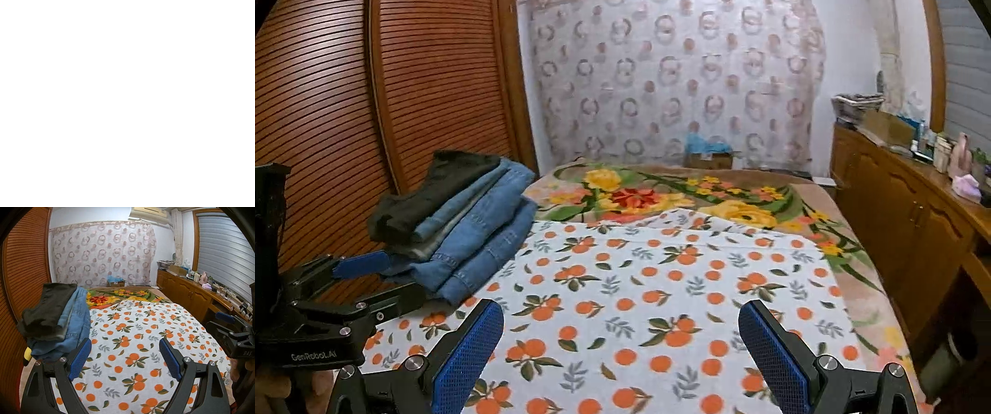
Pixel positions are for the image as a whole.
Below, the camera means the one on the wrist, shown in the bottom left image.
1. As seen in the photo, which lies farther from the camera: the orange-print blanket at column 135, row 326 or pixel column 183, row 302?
pixel column 183, row 302
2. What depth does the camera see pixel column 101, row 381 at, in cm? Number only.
18.2
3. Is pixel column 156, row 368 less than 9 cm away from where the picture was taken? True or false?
false
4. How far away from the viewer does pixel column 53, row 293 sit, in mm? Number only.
255
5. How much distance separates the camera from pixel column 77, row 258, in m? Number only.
1.549
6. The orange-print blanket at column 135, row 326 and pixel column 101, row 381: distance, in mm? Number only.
221
